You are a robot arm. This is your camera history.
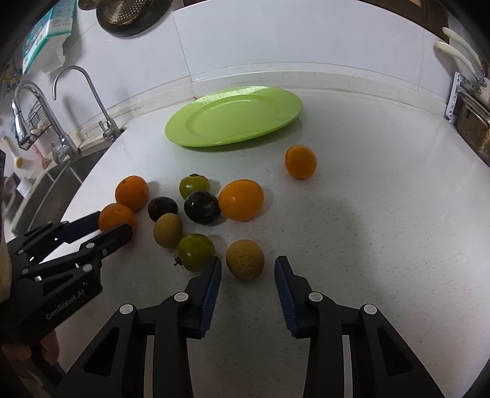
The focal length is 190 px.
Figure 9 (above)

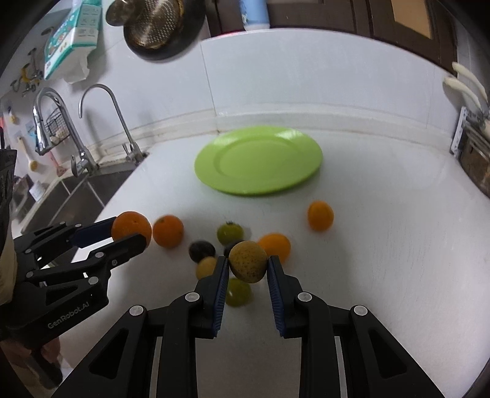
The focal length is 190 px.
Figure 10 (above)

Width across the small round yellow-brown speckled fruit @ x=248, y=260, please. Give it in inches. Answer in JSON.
{"answer_in": 1.0}
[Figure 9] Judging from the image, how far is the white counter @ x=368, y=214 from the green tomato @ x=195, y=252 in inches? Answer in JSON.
{"answer_in": 5.7}
